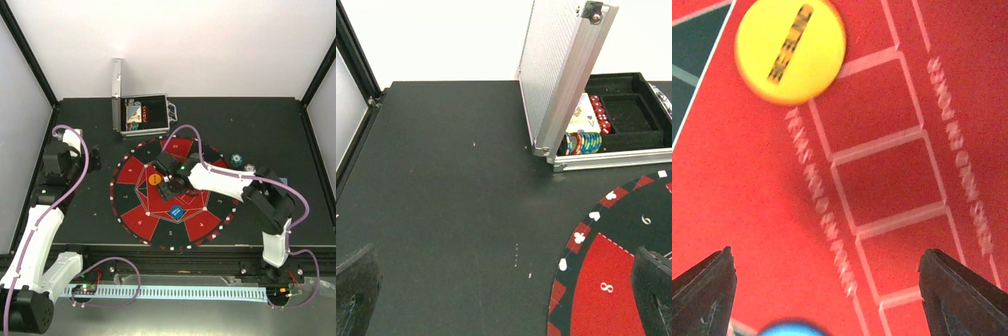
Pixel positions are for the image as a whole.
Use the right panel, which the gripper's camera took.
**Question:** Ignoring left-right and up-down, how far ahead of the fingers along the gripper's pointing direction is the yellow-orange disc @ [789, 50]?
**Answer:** ~6.0 centimetres.

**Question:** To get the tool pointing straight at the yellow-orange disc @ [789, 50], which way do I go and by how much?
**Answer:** Left by 1.7 centimetres; up by 6.6 centimetres.

